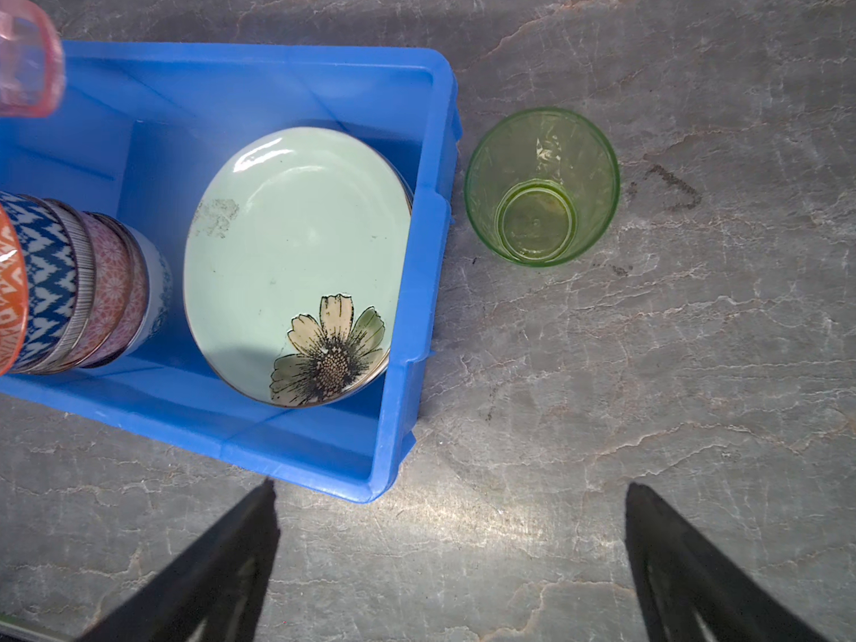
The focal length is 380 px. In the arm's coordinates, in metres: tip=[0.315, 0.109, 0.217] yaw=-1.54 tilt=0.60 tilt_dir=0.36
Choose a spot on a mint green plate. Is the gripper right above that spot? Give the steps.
Mint green plate: pixel (295, 250)
Going straight down, the gripper lands at: (503, 386)
Gap right in the picture ≈ -0.160 m
Gap up in the picture ≈ 0.100 m
Picture right, in the arm's axes = (cos(yaw), sin(yaw)) = (cos(-1.54), sin(-1.54)) = (0.031, -1.000)
Picture up, in the arm's axes = (-sin(yaw), cos(yaw)) = (1.000, 0.031)
Move = gap right × picture right + gap up × picture up = -0.160 × (0.031, -1.000) + 0.100 × (1.000, 0.031) = (0.095, 0.163) m
Goal = tip + move = (0.315, 0.109) + (0.095, 0.163) = (0.410, 0.272) m
Distance to move = √(0.095² + 0.163²) = 0.189 m
Lined up (within 0.02 m)? 0.189 ≥ 0.02, so no
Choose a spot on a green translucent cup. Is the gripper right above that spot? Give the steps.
Green translucent cup: pixel (513, 212)
Going straight down, the gripper lands at: (503, 386)
Gap right in the picture ≈ 0.011 m
Gap up in the picture ≈ 0.127 m
Picture right, in the arm's axes = (cos(yaw), sin(yaw)) = (cos(-1.54), sin(-1.54)) = (0.031, -1.000)
Picture up, in the arm's axes = (-sin(yaw), cos(yaw)) = (1.000, 0.031)
Move = gap right × picture right + gap up × picture up = 0.011 × (0.031, -1.000) + 0.127 × (1.000, 0.031) = (0.127, -0.007) m
Goal = tip + move = (0.315, 0.109) + (0.127, -0.007) = (0.442, 0.102) m
Distance to move = √(0.127² + (-0.007)²) = 0.127 m
Lined up (within 0.02 m)? 0.127 ≥ 0.02, so no
